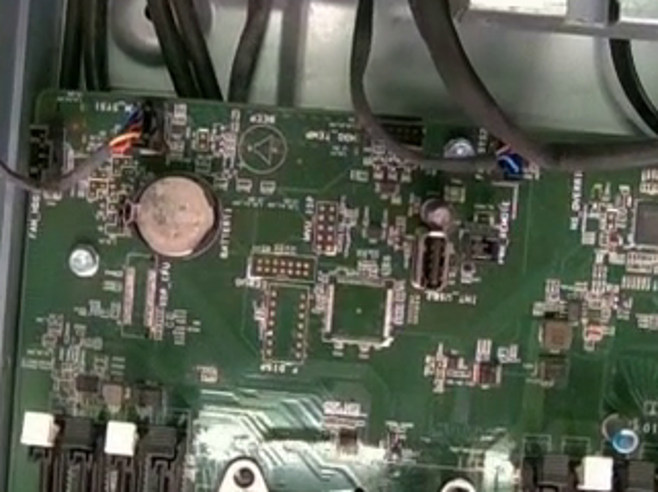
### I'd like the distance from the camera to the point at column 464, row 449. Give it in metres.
Approximately 0.21 metres.

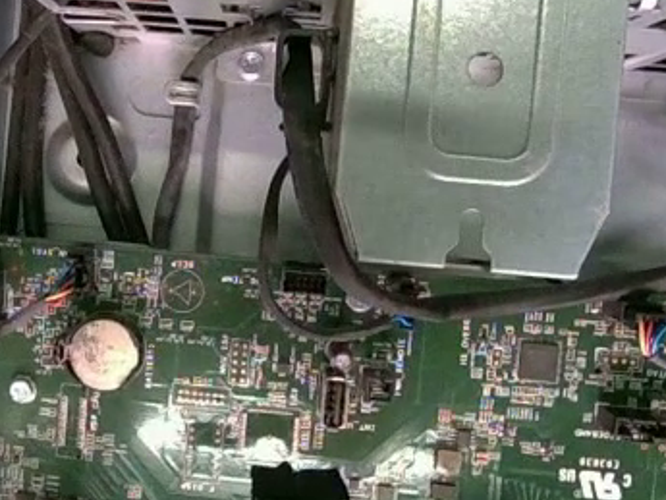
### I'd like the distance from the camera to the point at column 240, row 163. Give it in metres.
Approximately 0.23 metres.

